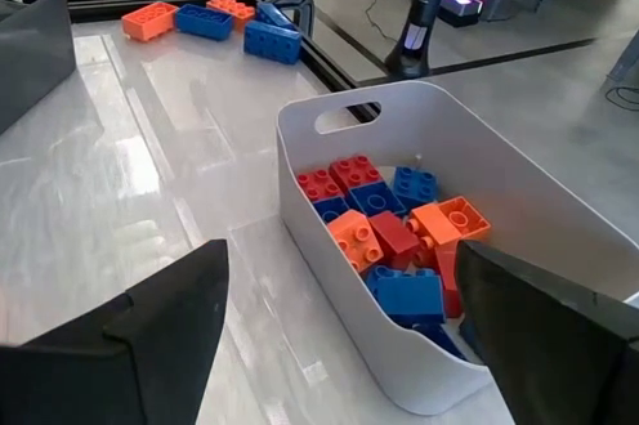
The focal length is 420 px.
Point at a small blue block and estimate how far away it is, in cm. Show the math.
Position in the image: (200, 21)
Endpoints: (175, 15), (233, 29)
Span in the image = √((233 - 175)² + (29 - 15)²) = 60 px
True span ≈ 7.0 cm
Distance from the camera = focal length · true span / span in the image = 420 · 7.0 / 60 = 49.0 cm
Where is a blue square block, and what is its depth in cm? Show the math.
Position in the image: (415, 182)
Endpoints: (393, 189), (437, 189)
Span in the image = 437 - 393 = 44 px
True span ≈ 3.4 cm
Distance from the camera = focal length · true span / span in the image = 420 · 3.4 / 44 = 32.5 cm
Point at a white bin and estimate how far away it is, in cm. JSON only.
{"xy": [425, 133], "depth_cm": 33.0}
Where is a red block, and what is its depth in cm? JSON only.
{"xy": [397, 238], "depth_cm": 26.5}
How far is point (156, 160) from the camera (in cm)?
34.7
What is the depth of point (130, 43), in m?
0.482
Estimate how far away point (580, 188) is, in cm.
169.7
